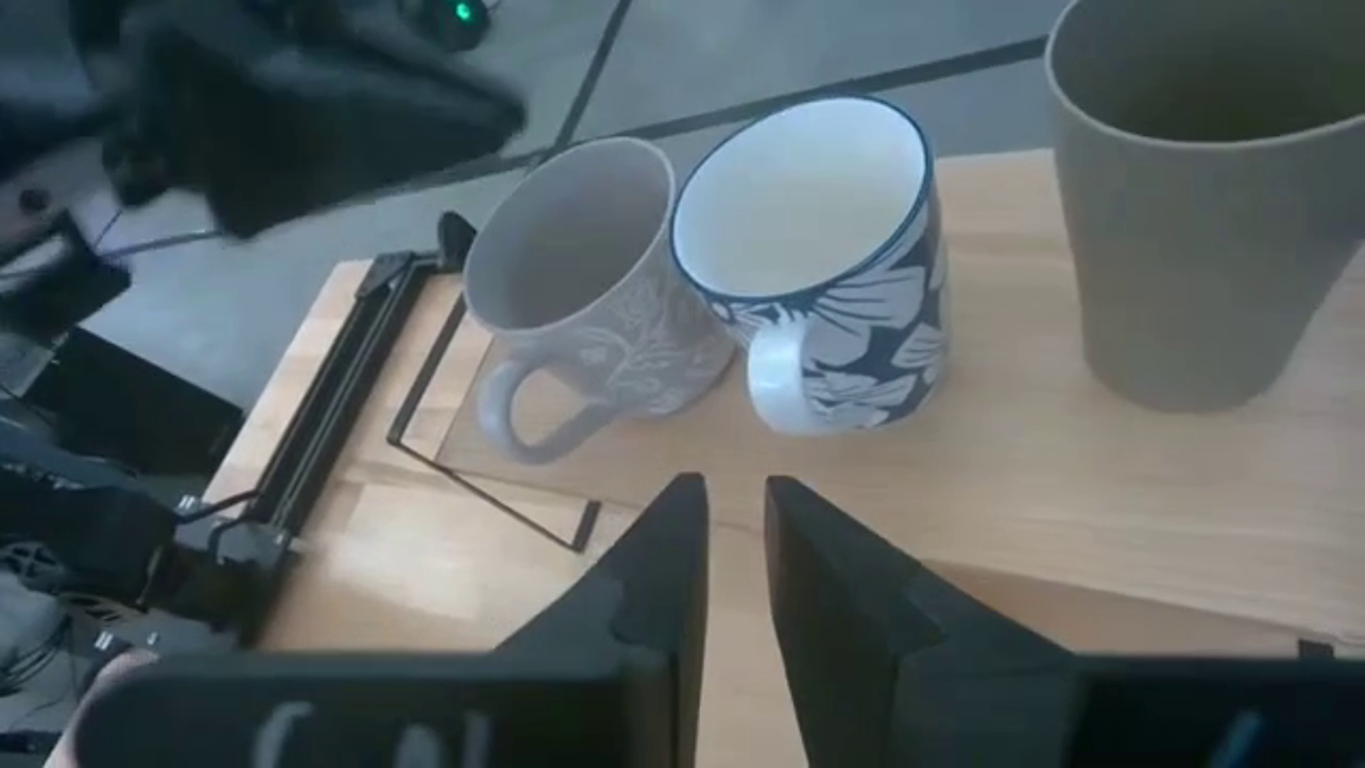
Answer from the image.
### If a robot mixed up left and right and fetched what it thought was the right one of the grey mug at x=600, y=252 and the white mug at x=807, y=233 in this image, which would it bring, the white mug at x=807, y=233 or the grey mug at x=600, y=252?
the grey mug

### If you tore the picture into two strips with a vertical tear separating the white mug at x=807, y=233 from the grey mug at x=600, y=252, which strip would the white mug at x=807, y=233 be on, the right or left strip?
right

